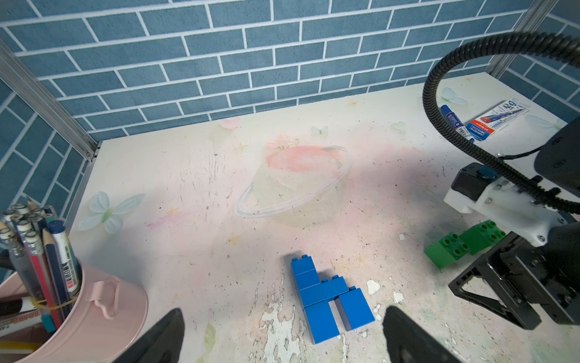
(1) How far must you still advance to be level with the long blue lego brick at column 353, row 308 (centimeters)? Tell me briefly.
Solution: 10.9 centimeters along the approach axis.
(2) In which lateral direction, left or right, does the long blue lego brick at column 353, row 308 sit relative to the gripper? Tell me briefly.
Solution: right
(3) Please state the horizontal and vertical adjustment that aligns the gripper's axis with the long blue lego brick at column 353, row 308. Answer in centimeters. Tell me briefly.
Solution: Move 9.0 centimeters right and 15.2 centimeters down.
